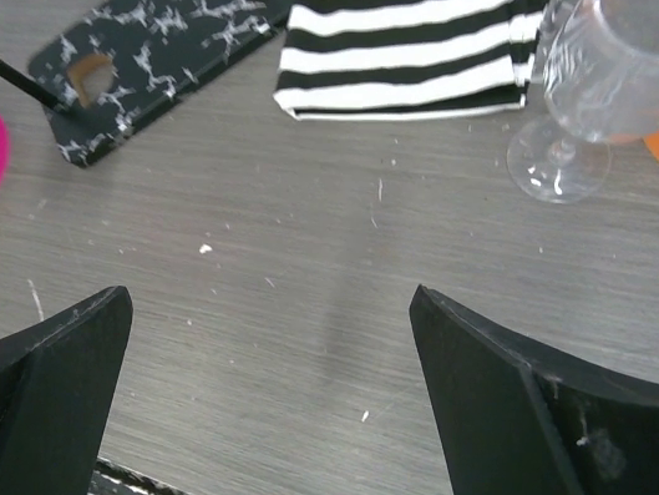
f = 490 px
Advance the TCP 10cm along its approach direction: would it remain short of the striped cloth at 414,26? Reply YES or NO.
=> YES
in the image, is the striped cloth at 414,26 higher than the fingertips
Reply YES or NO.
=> YES
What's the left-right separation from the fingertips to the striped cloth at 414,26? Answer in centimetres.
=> right by 11.4cm
